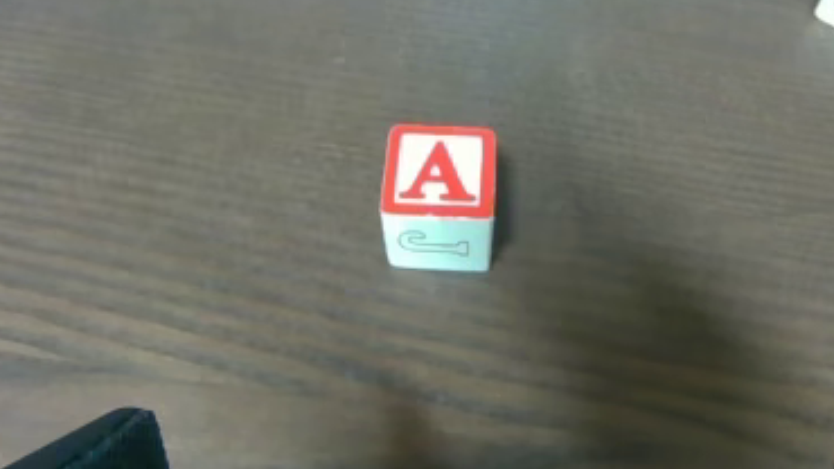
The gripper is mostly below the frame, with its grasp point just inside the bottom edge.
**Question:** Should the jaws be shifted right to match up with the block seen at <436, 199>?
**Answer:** Nope.

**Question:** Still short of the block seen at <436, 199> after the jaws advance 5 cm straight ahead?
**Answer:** Yep.

